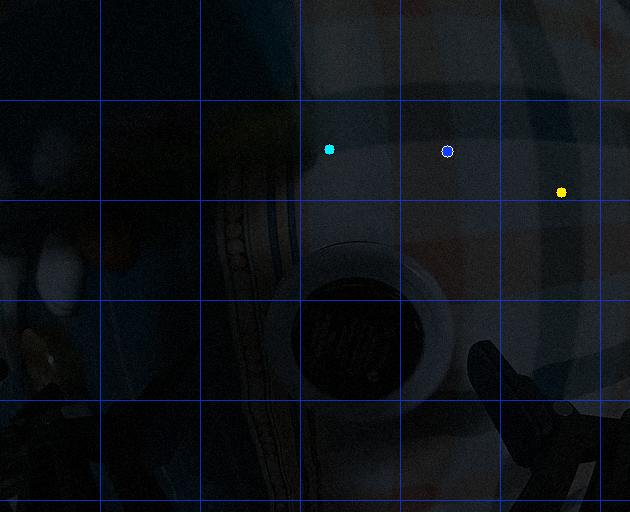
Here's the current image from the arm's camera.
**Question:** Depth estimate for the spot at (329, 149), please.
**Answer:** Around 12.6 centimetres.

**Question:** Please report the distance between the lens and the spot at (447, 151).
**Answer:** Around 11.9 centimetres.

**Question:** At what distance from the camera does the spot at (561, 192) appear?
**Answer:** Around 11.0 centimetres.

